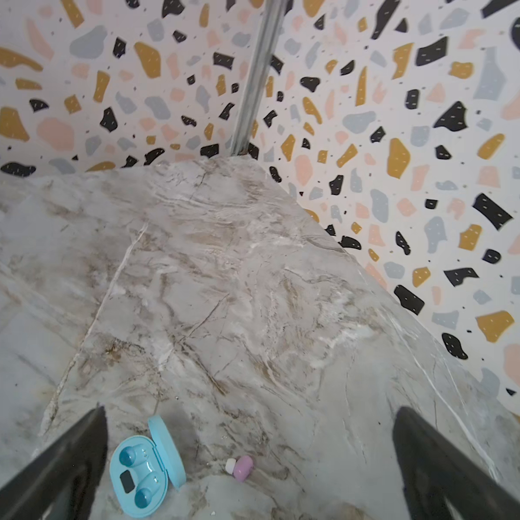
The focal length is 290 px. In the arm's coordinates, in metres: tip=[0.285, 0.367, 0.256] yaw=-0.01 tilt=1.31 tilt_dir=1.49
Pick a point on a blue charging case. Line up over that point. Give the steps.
Blue charging case: at (146, 463)
Spot straight below the gripper: below the image
Offset right in the image ≈ -0.034 m
Offset up in the image ≈ 0.043 m
Image right, in the arm's axes = (cos(yaw), sin(yaw)) = (cos(-0.01), sin(-0.01)) = (1.000, -0.010)
Image up, in the arm's axes = (-sin(yaw), cos(yaw)) = (0.010, 1.000)
Move = offset right × image right + offset up × image up = -0.034 × (1.000, -0.010) + 0.043 × (0.010, 1.000) = (-0.034, 0.043) m
New position = tip + move = (0.285, 0.367) + (-0.034, 0.043) = (0.251, 0.410) m
Length of the move = √((-0.034)² + 0.043²) = 0.055 m
Lined up already (within 0.02 m)? 0.055 ≥ 0.02, so no
